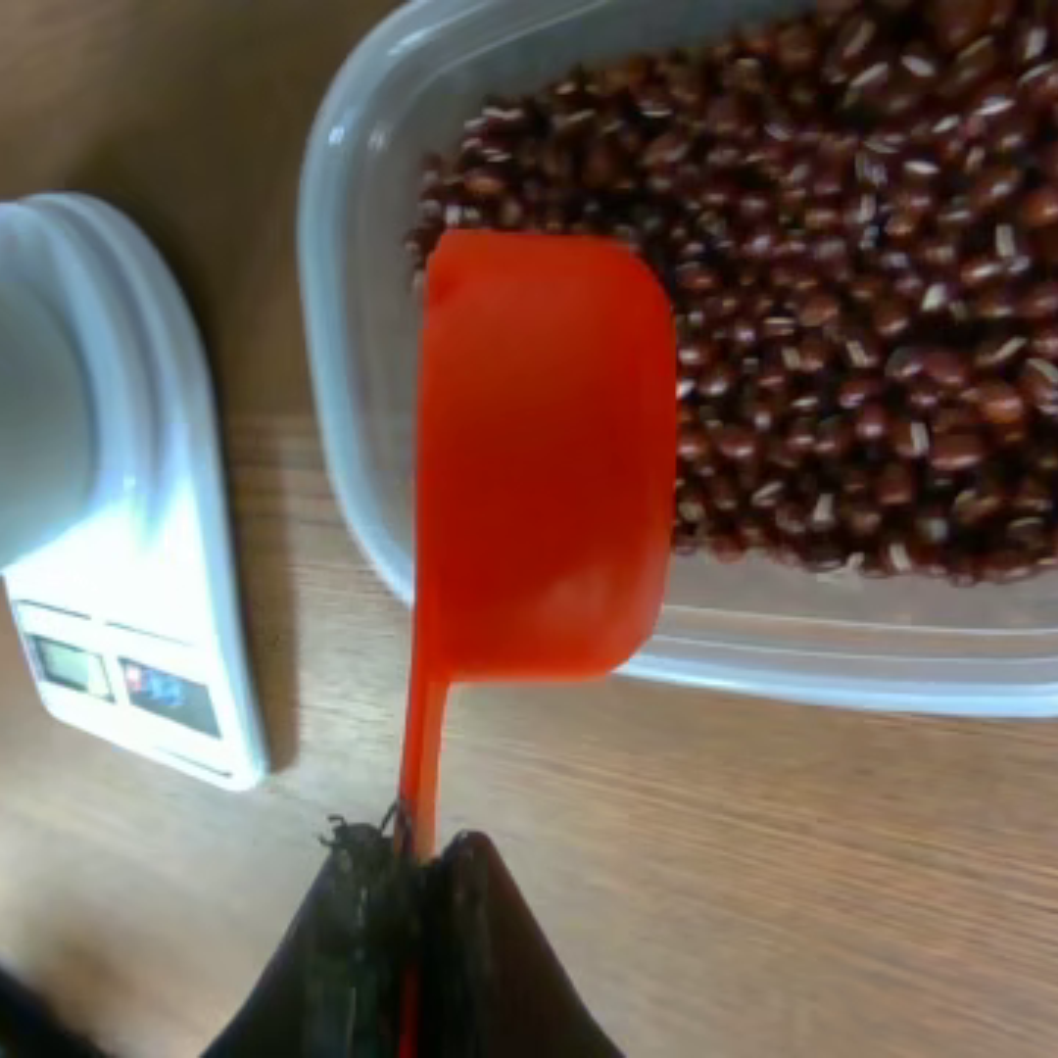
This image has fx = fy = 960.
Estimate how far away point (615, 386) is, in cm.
9.6
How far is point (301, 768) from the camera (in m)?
0.354
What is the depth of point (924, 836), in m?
0.208
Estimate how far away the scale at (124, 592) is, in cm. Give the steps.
True size ≈ 22.1 cm
Opposite edges: (58, 195), (155, 759)
Apparent size = √((155 − 58)² + (759 − 195)²) = 572 px
Distance = focal length × true size ÷ apparent size = 960 × 22.1 ÷ 572 = 37.1 cm
